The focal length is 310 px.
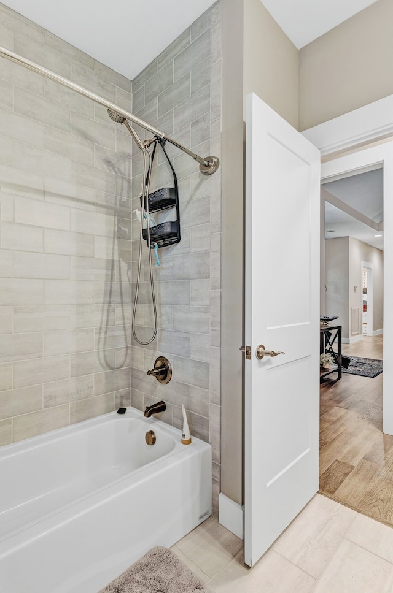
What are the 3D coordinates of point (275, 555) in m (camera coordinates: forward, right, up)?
(1.42, 0.36, -1.18)

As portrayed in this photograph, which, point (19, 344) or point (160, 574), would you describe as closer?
point (160, 574)

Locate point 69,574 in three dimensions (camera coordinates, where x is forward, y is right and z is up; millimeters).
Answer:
(1099, -449, -983)

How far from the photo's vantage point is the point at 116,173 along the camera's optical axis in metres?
2.18

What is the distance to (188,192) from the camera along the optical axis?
5.91 ft

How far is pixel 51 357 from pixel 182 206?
3.89 ft

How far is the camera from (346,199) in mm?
5137

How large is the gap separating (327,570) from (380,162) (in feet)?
8.96

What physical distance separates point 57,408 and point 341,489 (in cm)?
182

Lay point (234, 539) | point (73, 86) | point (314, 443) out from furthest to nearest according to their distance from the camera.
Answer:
1. point (314, 443)
2. point (234, 539)
3. point (73, 86)

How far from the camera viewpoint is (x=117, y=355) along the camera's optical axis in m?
2.19

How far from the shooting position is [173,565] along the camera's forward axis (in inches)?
51.4

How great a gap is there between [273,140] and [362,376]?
13.6ft

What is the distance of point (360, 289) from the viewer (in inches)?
316

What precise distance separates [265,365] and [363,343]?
284 inches

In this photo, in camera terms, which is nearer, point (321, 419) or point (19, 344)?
point (19, 344)

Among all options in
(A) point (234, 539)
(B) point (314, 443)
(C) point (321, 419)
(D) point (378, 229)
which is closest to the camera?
(A) point (234, 539)

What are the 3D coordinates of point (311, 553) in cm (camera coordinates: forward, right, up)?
(143, 53, -118)

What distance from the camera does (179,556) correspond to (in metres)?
1.39

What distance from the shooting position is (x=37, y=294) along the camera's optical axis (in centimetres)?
179

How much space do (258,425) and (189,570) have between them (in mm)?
660

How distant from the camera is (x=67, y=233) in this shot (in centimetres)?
191
